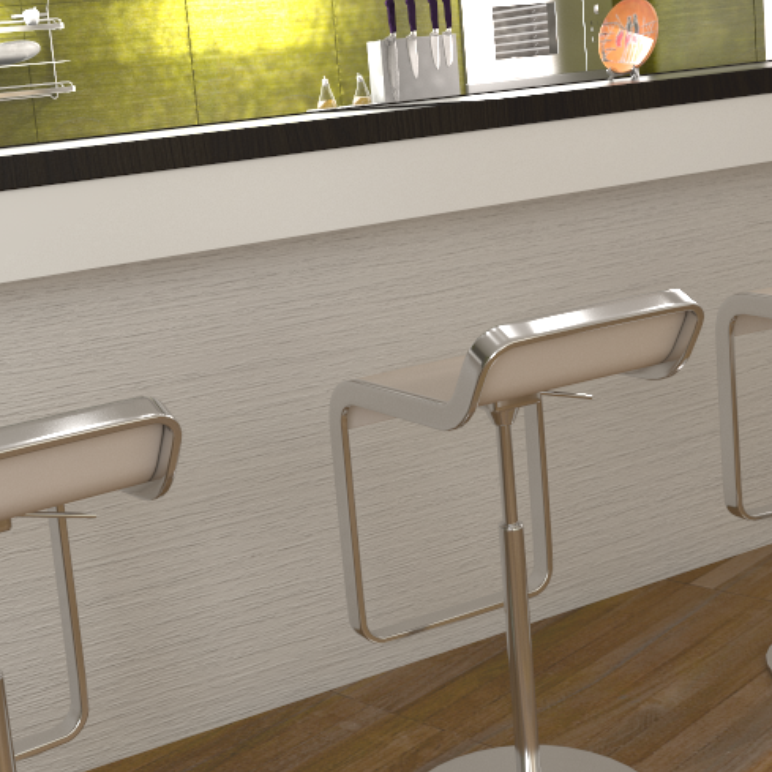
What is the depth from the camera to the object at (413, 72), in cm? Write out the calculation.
Edges: (368, 68), (459, 68)
True size across the line of sight ≈ 29.6 cm
Apparent size = 459 - 368 = 91 px
Focal length ≈ 1400 px
Distance from the camera = focal length * true size / apparent size = 1400 * 29.6 / 91 = 455.4 cm
